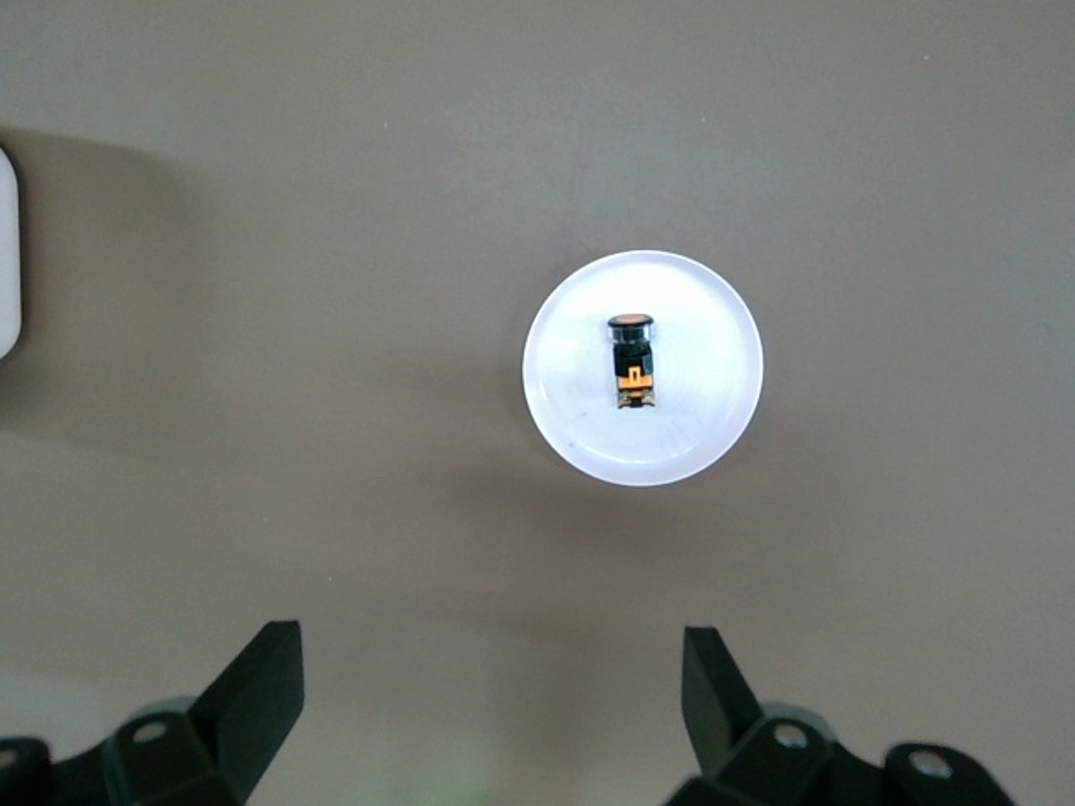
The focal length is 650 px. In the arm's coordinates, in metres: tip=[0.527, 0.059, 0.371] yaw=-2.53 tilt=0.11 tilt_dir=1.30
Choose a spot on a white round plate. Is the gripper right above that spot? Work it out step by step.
White round plate: at (707, 343)
Going straight down, the gripper lands at: (562, 395)
Gap right in the picture ≈ 0.114 m
Gap up in the picture ≈ 0.042 m
Picture right, in the arm's axes = (cos(yaw), sin(yaw)) = (cos(-2.53), sin(-2.53)) = (-0.819, -0.574)
Picture up, in the arm's axes = (-sin(yaw), cos(yaw)) = (0.574, -0.819)
Move = gap right × picture right + gap up × picture up = 0.114 × (-0.819, -0.574) + 0.042 × (0.574, -0.819) = (-0.069, -0.100) m
New position = tip + move = (0.527, 0.059) + (-0.069, -0.100) = (0.458, -0.041) m
Distance to move = √((-0.069)² + (-0.100)²) = 0.121 m
Lined up (within 0.02 m)? 0.121 ≥ 0.02, so no
